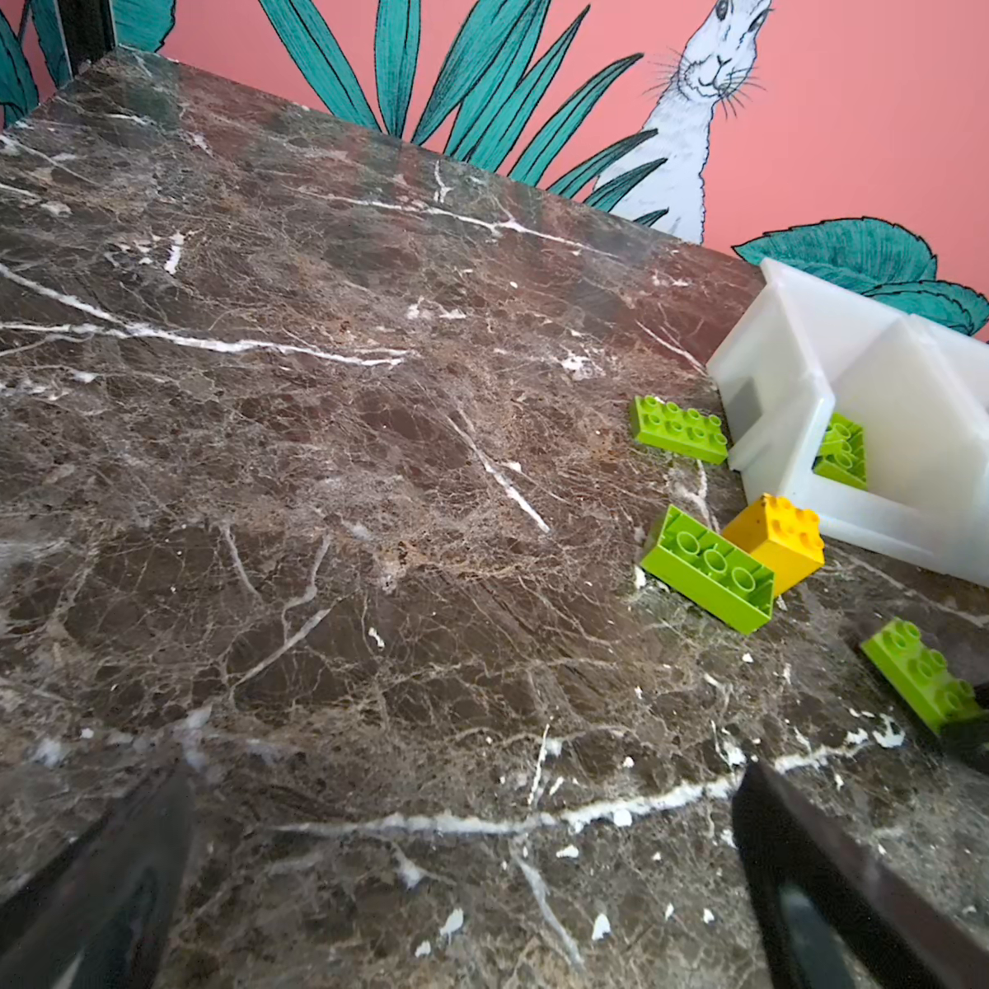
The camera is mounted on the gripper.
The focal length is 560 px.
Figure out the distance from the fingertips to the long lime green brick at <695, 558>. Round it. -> 23 centimetres
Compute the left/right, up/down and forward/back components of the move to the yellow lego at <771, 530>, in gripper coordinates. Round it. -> 17 centimetres right, then 7 centimetres down, then 18 centimetres forward
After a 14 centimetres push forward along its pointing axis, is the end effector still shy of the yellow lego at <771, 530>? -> yes
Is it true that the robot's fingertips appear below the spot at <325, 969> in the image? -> no
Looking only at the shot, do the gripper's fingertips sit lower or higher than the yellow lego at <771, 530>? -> lower
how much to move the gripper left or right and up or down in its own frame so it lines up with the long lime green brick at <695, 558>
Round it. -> 13 centimetres right, then 8 centimetres down
